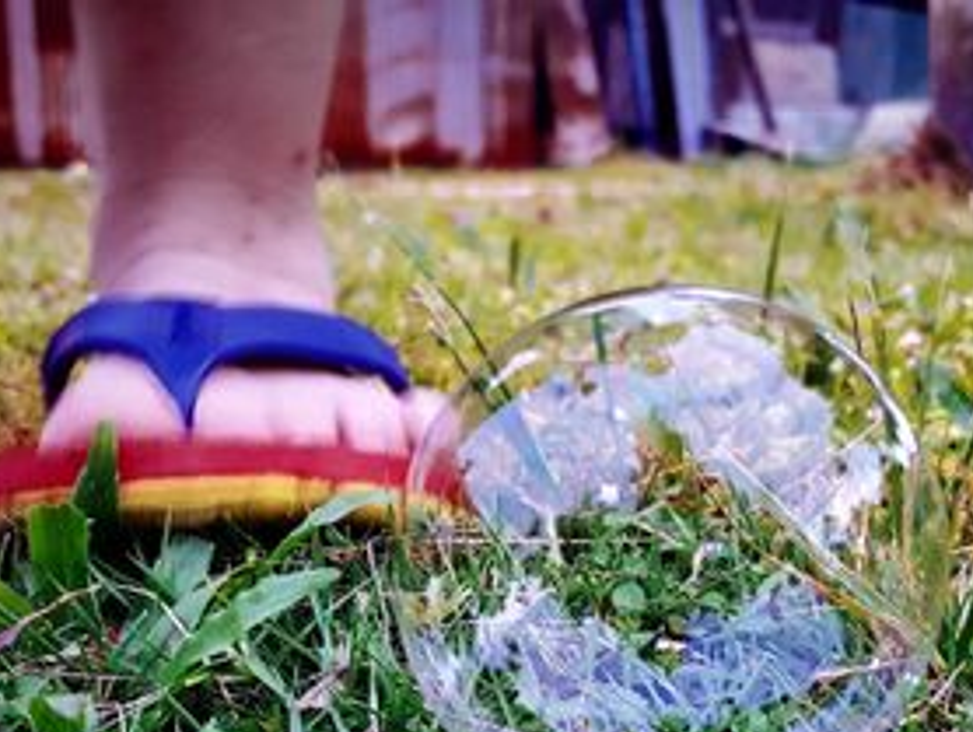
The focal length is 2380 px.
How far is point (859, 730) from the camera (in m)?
0.381
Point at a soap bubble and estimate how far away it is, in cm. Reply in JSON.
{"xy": [670, 562], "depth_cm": 42.7}
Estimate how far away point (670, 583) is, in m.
0.417
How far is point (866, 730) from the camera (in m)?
0.380
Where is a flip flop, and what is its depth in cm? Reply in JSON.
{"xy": [201, 460], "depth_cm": 43.6}
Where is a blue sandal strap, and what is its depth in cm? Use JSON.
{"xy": [215, 344], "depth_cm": 46.5}
